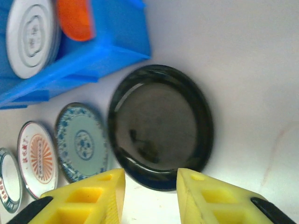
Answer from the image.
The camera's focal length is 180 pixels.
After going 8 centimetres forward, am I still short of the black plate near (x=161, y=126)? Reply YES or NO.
YES
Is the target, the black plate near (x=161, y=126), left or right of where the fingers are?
Right
